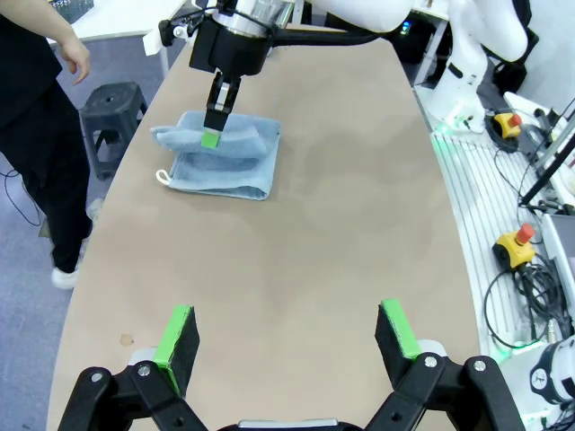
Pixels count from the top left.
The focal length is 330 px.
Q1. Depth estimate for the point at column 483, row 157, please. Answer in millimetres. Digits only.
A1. 853

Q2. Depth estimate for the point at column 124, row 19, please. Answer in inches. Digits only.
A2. 34.5

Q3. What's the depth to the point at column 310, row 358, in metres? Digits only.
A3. 0.381

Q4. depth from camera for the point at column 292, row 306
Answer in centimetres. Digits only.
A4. 41.8

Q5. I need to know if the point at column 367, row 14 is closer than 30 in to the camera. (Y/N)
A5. Y.

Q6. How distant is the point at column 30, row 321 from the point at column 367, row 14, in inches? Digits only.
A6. 65.2

